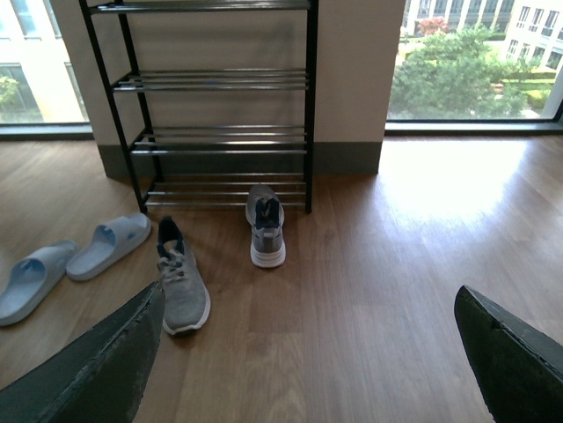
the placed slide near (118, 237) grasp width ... 10 centimeters
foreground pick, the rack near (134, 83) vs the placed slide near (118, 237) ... The placed slide
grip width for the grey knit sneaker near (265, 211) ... 7 centimeters
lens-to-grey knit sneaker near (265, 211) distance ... 86 centimeters
